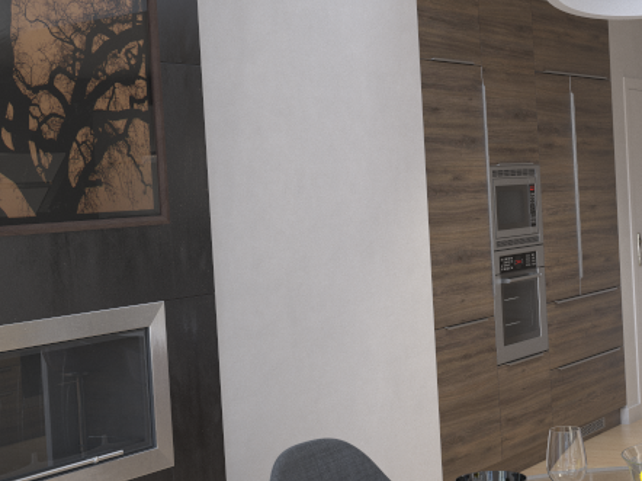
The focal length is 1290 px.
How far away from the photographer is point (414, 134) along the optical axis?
19.1 feet

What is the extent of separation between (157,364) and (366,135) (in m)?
1.89

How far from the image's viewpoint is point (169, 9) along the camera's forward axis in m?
4.05

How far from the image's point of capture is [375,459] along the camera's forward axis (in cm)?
550

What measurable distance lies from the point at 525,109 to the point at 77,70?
11.6ft

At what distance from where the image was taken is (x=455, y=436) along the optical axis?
6.06m

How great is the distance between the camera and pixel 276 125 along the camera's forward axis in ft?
16.4

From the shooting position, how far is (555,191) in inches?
277

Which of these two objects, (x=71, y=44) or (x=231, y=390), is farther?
(x=231, y=390)

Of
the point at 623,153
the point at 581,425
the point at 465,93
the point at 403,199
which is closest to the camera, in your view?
the point at 403,199

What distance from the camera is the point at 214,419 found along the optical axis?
4.17 metres

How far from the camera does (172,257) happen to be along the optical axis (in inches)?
159

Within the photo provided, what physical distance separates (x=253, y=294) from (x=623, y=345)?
362 cm

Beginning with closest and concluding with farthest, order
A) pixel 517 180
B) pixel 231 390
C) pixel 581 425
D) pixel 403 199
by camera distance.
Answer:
1. pixel 231 390
2. pixel 403 199
3. pixel 517 180
4. pixel 581 425

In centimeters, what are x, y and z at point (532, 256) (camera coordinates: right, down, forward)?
(112, 9, 679)

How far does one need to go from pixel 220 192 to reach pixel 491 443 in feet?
7.73

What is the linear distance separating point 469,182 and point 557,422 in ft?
5.16

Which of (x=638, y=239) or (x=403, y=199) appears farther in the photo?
(x=638, y=239)

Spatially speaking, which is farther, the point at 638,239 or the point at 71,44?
the point at 638,239

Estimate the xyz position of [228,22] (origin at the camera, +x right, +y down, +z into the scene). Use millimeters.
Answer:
(-338, -804, 4784)

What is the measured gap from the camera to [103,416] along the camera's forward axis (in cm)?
379

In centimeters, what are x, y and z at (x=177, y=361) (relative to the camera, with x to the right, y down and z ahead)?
(-44, 37, 404)

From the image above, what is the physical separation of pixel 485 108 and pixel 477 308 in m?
1.00
